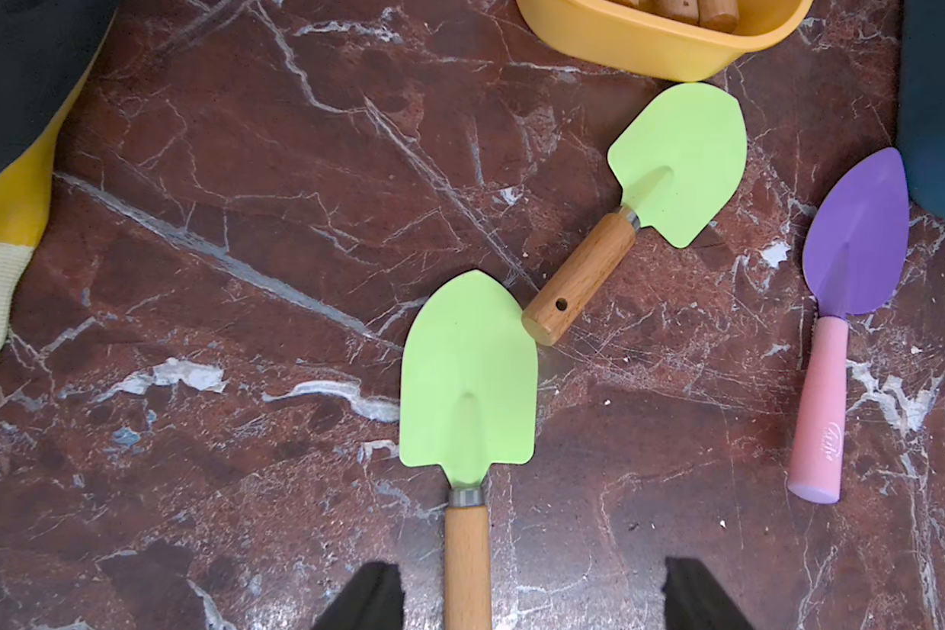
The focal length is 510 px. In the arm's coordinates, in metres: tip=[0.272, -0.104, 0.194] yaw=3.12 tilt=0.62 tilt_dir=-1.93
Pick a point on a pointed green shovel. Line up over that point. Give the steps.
Pointed green shovel: pixel (469, 364)
Where the gripper would land: (451, 441)
Offset right in the picture ≈ 0.009 m
Offset up in the picture ≈ 0.038 m
Picture right, in the arm's axes = (cos(yaw), sin(yaw)) = (cos(3.12), sin(3.12)) = (-1.000, 0.022)
Picture up, in the arm's axes = (-sin(yaw), cos(yaw)) = (-0.022, -1.000)
Move = offset right * picture right + offset up * picture up = 0.009 * (-1.000, 0.022) + 0.038 * (-0.022, -1.000) = (-0.010, -0.038) m
Goal = tip + move = (0.272, -0.104) + (-0.010, -0.038) = (0.262, -0.142) m
Length of the move = sqrt((-0.010)^2 + (-0.038)^2) = 0.039 m
Lined up before the move (within 0.02 m)? 0.039 >= 0.02, so no
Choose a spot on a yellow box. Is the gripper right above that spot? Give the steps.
Yellow box: pixel (607, 33)
Where the gripper would land: (451, 441)
Offset right in the picture ≈ 0.073 m
Offset up in the picture ≈ 0.195 m
Picture right, in the arm's axes = (cos(yaw), sin(yaw)) = (cos(3.12), sin(3.12)) = (-1.000, 0.022)
Picture up, in the arm's axes = (-sin(yaw), cos(yaw)) = (-0.022, -1.000)
Move = offset right * picture right + offset up * picture up = 0.073 * (-1.000, 0.022) + 0.195 * (-0.022, -1.000) = (-0.077, -0.193) m
Goal = tip + move = (0.272, -0.104) + (-0.077, -0.193) = (0.195, -0.297) m
Length of the move = sqrt((-0.077)^2 + (-0.193)^2) = 0.208 m
Lined up (within 0.02 m)? 0.208 >= 0.02, so no
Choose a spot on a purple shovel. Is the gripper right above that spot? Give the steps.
Purple shovel: pixel (856, 246)
Where the gripper would land: (451, 441)
Offset right in the picture ≈ 0.259 m
Offset up in the picture ≈ 0.107 m
Picture right, in the arm's axes = (cos(yaw), sin(yaw)) = (cos(3.12), sin(3.12)) = (-1.000, 0.022)
Picture up, in the arm's axes = (-sin(yaw), cos(yaw)) = (-0.022, -1.000)
Move = offset right * picture right + offset up * picture up = 0.259 * (-1.000, 0.022) + 0.107 * (-0.022, -1.000) = (-0.261, -0.101) m
Goal = tip + move = (0.272, -0.104) + (-0.261, -0.101) = (0.011, -0.205) m
Length of the move = sqrt((-0.261)^2 + (-0.101)^2) = 0.280 m
Lined up (within 0.02 m)? 0.280 >= 0.02, so no
